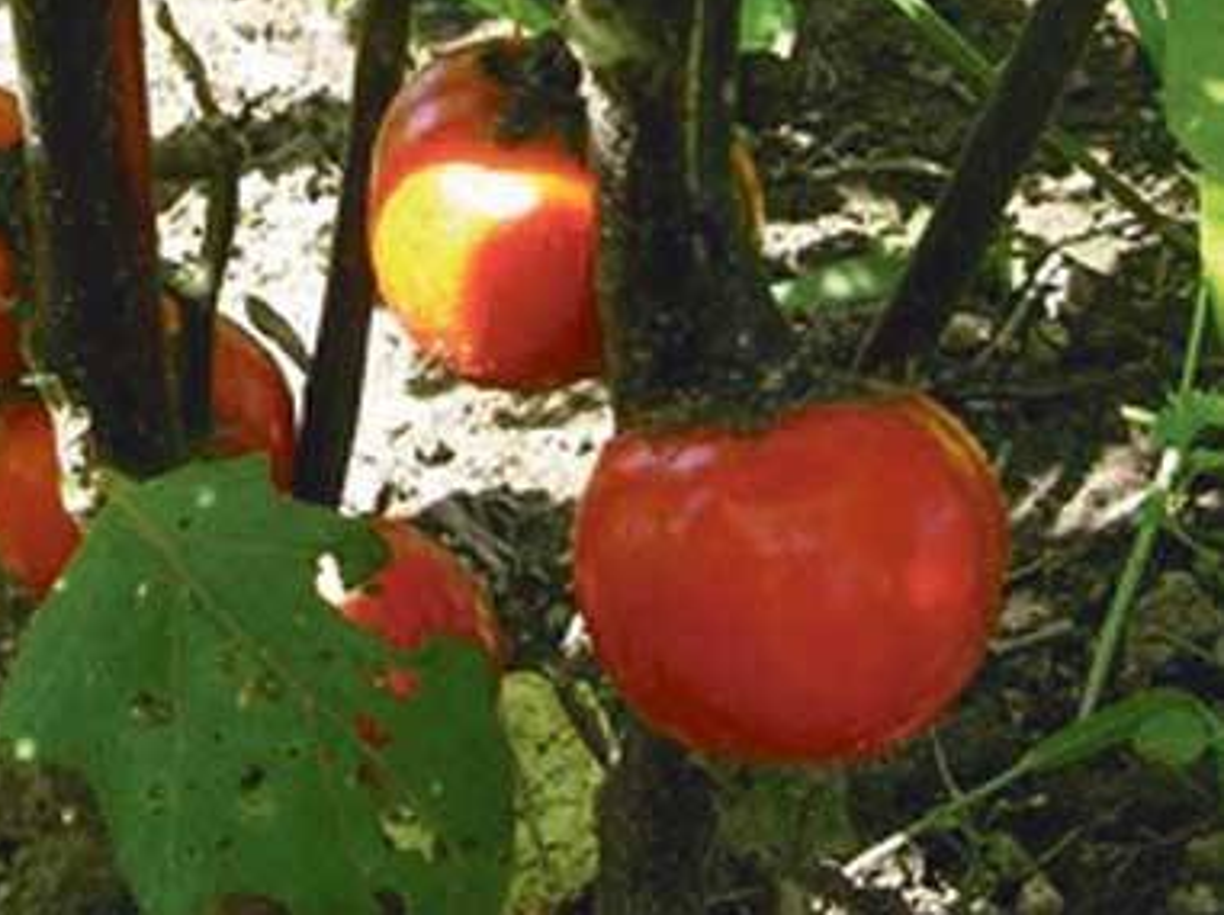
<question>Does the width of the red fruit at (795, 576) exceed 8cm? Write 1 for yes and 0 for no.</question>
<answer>0</answer>
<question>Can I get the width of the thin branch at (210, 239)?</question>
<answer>Best guess: 0.5cm.</answer>
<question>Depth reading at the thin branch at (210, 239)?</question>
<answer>The camera is 71.7cm from the thin branch at (210, 239).</answer>
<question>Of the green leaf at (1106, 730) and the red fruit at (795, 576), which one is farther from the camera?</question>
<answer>The green leaf.</answer>
